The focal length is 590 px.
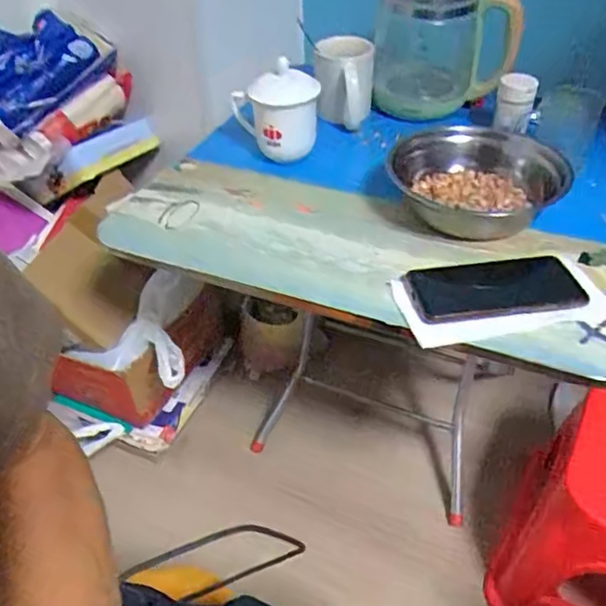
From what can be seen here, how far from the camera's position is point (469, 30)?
731 millimetres

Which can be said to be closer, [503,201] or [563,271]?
[563,271]

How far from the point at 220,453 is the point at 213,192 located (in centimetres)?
48.0

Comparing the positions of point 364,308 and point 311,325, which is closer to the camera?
point 364,308

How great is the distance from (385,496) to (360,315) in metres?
0.473

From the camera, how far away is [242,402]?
1.050 m

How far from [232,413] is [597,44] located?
0.774 m

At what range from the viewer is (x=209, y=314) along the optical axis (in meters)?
1.108

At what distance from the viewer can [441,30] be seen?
75.3cm

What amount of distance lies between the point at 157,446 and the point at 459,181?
0.657 meters

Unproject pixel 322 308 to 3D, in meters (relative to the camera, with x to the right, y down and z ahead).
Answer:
(0.019, 0.005, 0.598)

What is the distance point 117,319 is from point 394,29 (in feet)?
1.924

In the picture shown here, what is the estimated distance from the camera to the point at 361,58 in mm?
761

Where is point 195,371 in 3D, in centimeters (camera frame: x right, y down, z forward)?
(-20.5, 13.0, 113.6)

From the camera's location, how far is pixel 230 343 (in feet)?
3.658

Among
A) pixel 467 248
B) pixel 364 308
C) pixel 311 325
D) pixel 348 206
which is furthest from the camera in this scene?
pixel 311 325

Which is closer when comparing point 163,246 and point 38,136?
point 163,246

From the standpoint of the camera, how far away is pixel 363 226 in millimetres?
687

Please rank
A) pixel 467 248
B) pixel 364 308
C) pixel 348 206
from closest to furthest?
pixel 364 308 → pixel 467 248 → pixel 348 206

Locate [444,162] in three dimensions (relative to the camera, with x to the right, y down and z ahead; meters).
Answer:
(0.173, -0.172, 0.725)

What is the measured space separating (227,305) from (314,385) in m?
0.220

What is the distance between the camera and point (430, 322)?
22.09 inches

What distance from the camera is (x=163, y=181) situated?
0.755 metres
